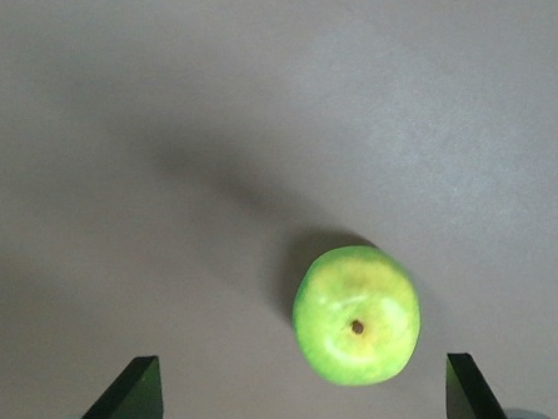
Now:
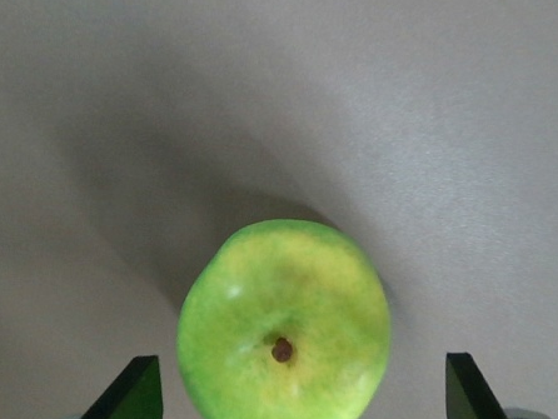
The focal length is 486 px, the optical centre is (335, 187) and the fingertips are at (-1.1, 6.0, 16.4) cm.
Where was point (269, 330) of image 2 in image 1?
[347, 318]
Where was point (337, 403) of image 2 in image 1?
[395, 351]
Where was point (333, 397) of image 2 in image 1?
[392, 347]
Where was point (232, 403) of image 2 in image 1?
[335, 363]
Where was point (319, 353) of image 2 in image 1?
[378, 325]
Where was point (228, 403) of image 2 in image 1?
[333, 363]
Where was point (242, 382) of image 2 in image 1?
[339, 349]
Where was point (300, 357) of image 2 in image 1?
[368, 329]
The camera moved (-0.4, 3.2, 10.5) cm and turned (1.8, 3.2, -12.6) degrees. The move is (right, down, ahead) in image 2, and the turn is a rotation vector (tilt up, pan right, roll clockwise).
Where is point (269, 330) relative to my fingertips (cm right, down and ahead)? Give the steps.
Same point in image 1: (347, 318)
Lens distortion: small, but the parallax is too slight for a reliable depth
Estimated depth ≈ 14.4 cm
Right of the camera = (x − centre x) × depth ÷ focal length = (269 − 335) × 14.4 ÷ 486 = -2.0 cm
Down from the camera = (y − centre y) × depth ÷ focal length = (330 − 187) × 14.4 ÷ 486 = 4.2 cm
From the fingertips = (right, down, depth) − fingertips = (-2.0, 4.2, 14.4) − (-1.1, 6.0, 16.4) = (-0.9, -1.8, -2.0) cm
Between the fingers? no
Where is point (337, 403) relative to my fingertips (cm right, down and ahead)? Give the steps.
Same point in image 1: (395, 351)
Lens distortion: small, but the parallax is too slight for a reliable depth
Estimated depth ≈ 14.6 cm
Right of the camera = (x − centre x) × depth ÷ focal length = (337 − 335) × 14.6 ÷ 486 = 0.1 cm
Down from the camera = (y − centre y) × depth ÷ focal length = (403 − 187) × 14.6 ÷ 486 = 6.5 cm
From the fingertips = (right, down, depth) − fingertips = (0.1, 6.5, 14.6) − (-1.1, 6.0, 16.4) = (1.2, 0.5, -1.8) cm
Between the fingers? yes
